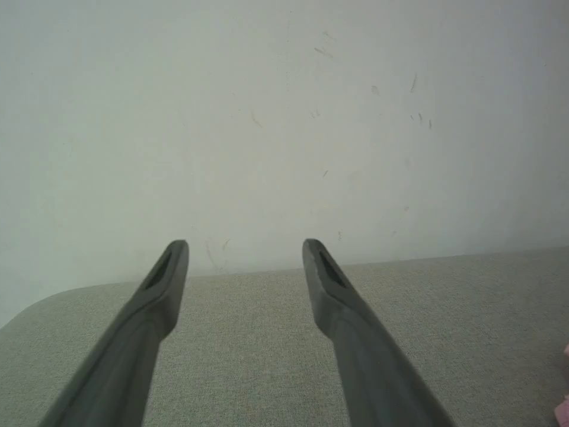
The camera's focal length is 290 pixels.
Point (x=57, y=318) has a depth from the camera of 38.3 centimeters.
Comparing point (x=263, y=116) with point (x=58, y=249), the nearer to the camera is point (x=263, y=116).
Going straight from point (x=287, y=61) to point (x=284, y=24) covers 5.3 centimeters.
